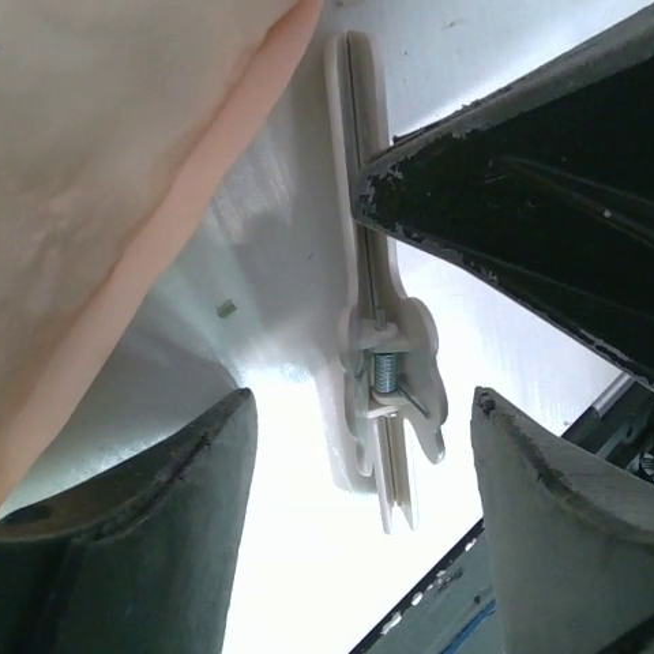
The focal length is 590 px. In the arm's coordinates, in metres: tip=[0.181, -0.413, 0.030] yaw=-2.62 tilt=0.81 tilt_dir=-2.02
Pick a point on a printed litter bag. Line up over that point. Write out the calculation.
Printed litter bag: at (22, 132)
Where the gripper would land: (313, 368)
Gap right in the picture ≈ -0.063 m
Gap up in the picture ≈ 0.071 m
Picture right, in the arm's axes = (cos(yaw), sin(yaw)) = (cos(-2.62), sin(-2.62)) = (-0.867, -0.498)
Picture up, in the arm's axes = (-sin(yaw), cos(yaw)) = (0.498, -0.867)
Move = gap right · picture right + gap up · picture up = -0.063 · (-0.867, -0.498) + 0.071 · (0.498, -0.867) = (0.090, -0.030) m
New position = tip + move = (0.181, -0.413) + (0.090, -0.030) = (0.271, -0.443) m
Distance to move = √(0.090² + (-0.030)²) = 0.095 m
Lined up already (within 0.02 m)? 0.095 ≥ 0.02, so no
